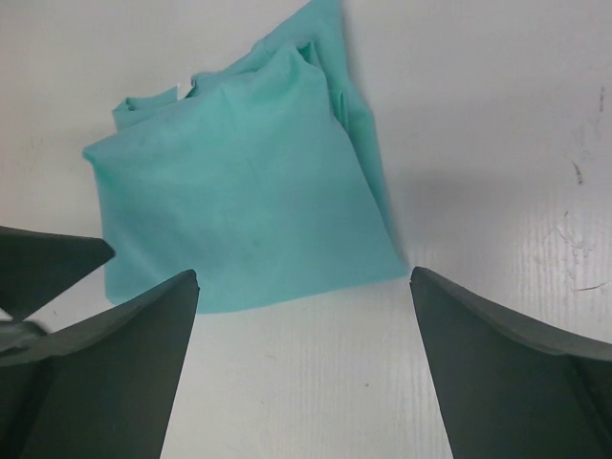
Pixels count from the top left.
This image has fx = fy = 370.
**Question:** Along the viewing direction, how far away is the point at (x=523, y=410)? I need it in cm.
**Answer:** 7.4 centimetres

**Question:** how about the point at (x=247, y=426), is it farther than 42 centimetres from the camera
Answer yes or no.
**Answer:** no

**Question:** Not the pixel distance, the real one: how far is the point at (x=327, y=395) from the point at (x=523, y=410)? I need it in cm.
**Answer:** 24.3 centimetres

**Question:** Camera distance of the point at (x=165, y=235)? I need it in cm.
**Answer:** 31.3 centimetres

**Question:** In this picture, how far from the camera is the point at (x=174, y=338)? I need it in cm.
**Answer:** 12.4 centimetres

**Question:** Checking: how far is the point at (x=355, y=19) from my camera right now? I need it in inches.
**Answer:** 10.7 inches

